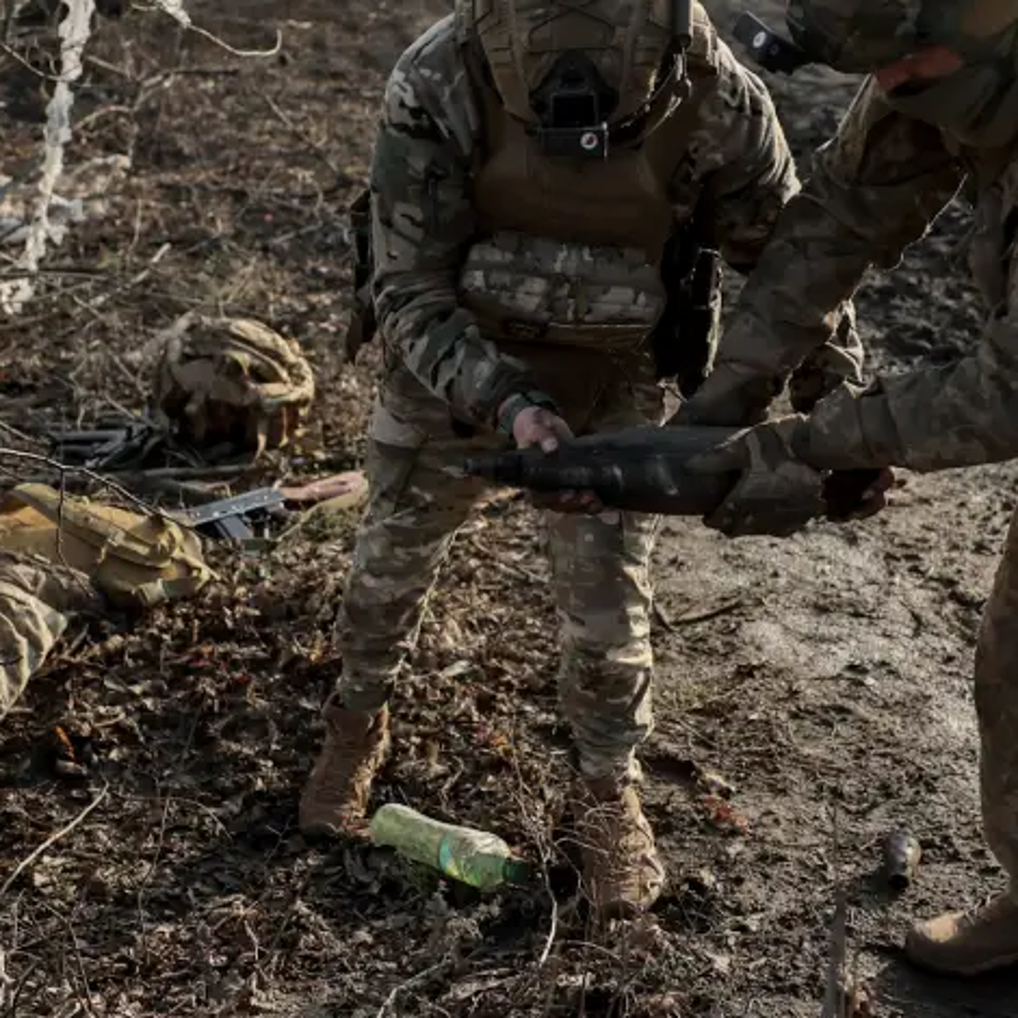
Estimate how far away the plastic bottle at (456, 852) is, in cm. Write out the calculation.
Edges: (367, 822), (525, 875)
Actual size: about 36.6 cm
Size in pixels = sqrt((525 - 367)^2 + (875 - 822)^2) = 167 px
Focal length: about 1760 px
Depth = focal length * actual size / size in pixels = 1760 * 36.6 / 167 = 385.7 cm
